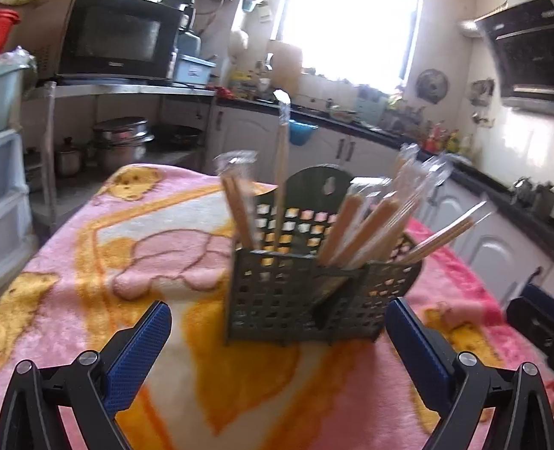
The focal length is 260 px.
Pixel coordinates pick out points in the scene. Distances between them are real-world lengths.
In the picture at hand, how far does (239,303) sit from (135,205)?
0.320m

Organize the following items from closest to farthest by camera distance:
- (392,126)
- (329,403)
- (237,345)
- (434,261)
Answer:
(329,403)
(237,345)
(434,261)
(392,126)

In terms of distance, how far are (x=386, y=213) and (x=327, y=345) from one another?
0.170m

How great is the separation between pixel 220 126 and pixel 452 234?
1553 millimetres

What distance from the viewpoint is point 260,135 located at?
4.994ft

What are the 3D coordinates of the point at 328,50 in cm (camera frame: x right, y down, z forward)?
(42.0, -142.1, 177.7)

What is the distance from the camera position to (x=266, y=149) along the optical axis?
155.4 cm

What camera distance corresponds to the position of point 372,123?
1.859 metres

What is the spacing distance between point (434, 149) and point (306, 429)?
6.202 ft

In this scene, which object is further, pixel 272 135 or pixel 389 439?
pixel 272 135

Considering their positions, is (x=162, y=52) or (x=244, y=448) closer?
(x=244, y=448)

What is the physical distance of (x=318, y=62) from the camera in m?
1.820

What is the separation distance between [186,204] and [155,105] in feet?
4.383

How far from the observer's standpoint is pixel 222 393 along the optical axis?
180 mm

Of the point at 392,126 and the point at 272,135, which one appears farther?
the point at 392,126

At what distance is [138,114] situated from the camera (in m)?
1.277

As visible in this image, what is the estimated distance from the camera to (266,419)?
16.6 cm

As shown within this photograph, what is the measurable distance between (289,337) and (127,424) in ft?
0.555

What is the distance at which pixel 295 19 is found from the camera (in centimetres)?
170.1

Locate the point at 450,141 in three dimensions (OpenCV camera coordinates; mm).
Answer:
(1272, -623, 1553)

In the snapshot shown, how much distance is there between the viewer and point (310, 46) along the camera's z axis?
5.839ft

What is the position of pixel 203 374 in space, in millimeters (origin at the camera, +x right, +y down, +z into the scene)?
(-63, 127, 192)

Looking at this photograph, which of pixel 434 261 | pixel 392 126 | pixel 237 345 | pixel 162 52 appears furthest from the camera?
pixel 392 126
